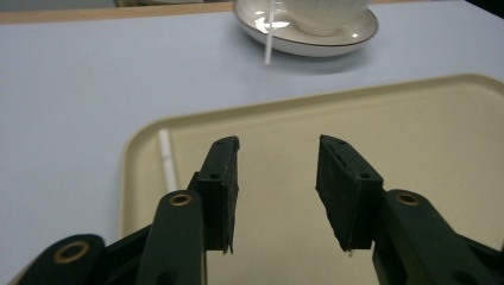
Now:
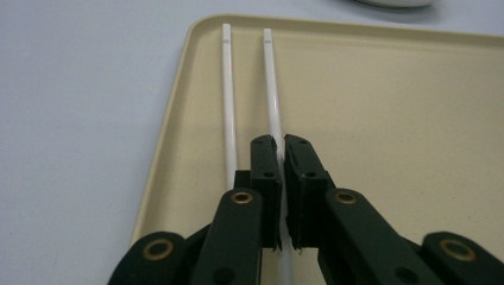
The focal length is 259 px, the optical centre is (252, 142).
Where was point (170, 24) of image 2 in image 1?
[101, 136]
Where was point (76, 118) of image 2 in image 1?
out of view
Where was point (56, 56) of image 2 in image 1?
out of view
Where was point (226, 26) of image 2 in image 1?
[163, 132]
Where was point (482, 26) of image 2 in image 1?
[402, 63]
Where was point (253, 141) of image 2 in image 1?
on the gripper
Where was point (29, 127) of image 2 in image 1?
out of view
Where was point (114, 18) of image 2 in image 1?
[33, 144]
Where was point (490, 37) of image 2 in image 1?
[412, 83]
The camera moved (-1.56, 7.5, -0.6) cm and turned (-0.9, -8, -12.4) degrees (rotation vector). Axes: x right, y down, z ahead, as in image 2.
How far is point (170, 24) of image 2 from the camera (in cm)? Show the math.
In image 1: (101, 136)
Lens distortion: small
With the camera's turn undone = (101, 136) rotated by (0.9, 8, 12.4) degrees = (150, 106)
Disparity in y = 106 - 24 = 82 px
Pixels from centre = 106 - 142 = -36 px
Depth = (focal length * move down - pixels from centre * move ahead) / disparity = (259 * 7.5 - (-36) * (-0.6)) / 82 = (1942.5 - 21.6) / 82 = 1920.9 / 82 = 23.4 cm
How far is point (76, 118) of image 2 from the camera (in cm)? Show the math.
In image 1: out of view, so can't triangulate
Estimated depth ≈ 15.0 cm
